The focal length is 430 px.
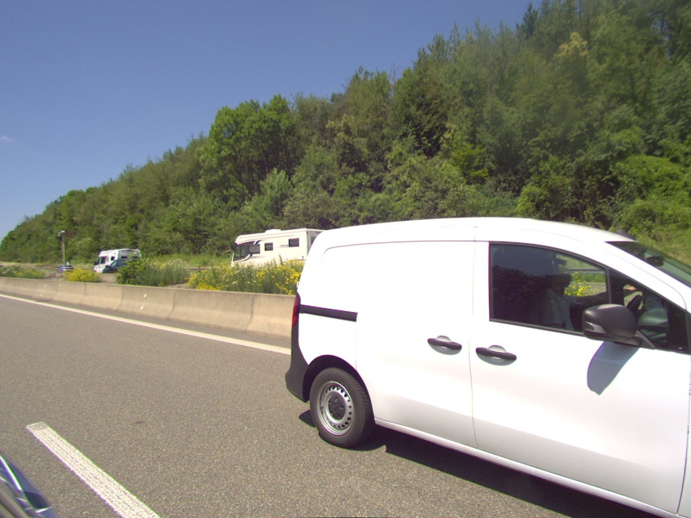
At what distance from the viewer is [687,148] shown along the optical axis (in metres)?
29.4

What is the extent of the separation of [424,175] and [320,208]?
12.8 meters

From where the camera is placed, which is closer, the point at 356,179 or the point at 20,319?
the point at 20,319

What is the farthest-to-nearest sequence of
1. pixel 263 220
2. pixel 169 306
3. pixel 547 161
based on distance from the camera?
pixel 263 220
pixel 547 161
pixel 169 306

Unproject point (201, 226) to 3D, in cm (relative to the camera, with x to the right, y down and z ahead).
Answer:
(-2112, -467, 6344)

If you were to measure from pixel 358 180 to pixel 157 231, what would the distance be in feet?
137

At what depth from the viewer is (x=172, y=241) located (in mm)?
66093

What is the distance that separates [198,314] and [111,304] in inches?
210

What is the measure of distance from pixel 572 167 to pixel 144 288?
2945 cm

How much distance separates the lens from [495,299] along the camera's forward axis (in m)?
2.66

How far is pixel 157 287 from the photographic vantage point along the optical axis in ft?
40.6

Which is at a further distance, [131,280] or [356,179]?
[356,179]

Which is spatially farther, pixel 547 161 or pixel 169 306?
pixel 547 161

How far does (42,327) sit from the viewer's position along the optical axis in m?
10.8

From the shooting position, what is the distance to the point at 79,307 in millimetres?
15838

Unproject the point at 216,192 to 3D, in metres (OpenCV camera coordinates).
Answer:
(-22.39, -11.32, 75.13)

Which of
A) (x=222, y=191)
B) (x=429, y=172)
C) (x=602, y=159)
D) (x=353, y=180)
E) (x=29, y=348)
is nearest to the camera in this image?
(x=29, y=348)

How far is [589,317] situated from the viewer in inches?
108

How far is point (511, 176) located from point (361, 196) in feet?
51.1

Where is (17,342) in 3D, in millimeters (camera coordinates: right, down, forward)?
(-6498, 1595, 8615)

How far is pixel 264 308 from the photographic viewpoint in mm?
8938

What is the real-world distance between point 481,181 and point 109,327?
119 feet

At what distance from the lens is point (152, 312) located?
12100 millimetres
